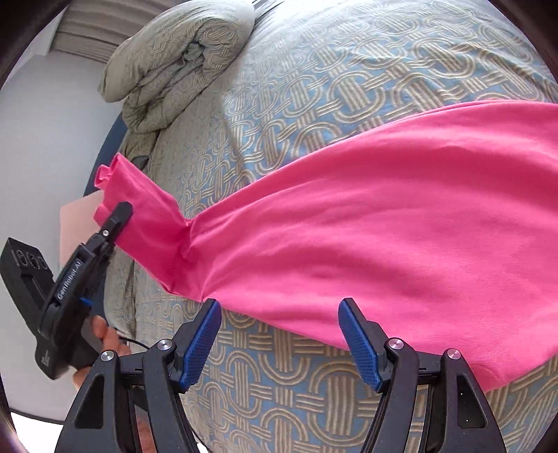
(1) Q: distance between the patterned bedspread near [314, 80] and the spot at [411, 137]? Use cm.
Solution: 19.1
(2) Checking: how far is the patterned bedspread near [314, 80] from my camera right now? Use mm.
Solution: 231
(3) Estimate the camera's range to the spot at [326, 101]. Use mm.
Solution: 211
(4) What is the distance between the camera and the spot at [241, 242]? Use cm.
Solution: 21.2
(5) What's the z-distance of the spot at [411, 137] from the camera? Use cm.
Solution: 12.0
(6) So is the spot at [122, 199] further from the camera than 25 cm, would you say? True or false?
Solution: false
